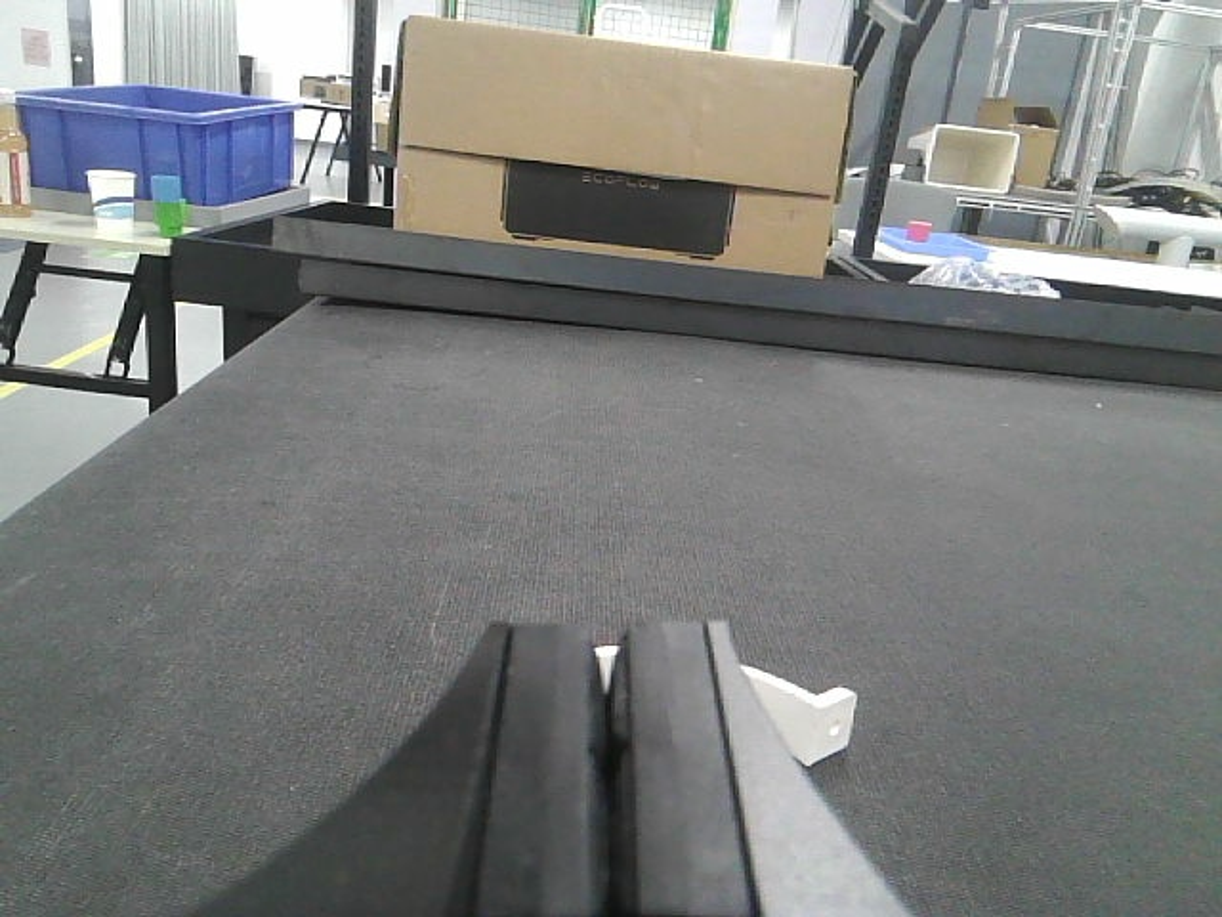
How far apart, point to point, are the blue bin at pixel x=226, y=142 and the box at pixel x=545, y=138? Answer in feet. Answer: 2.6ft
Grasp planning: width of the box at pixel x=545, y=138? Answer in feet. Answer: 0.7ft
What is the maximum extent of the box at pixel x=545, y=138? Answer in feet. Answer: 1.5ft
Which is nearer to the camera, would you say: the box at pixel x=545, y=138 or the blue bin at pixel x=226, y=142? Answer: the box
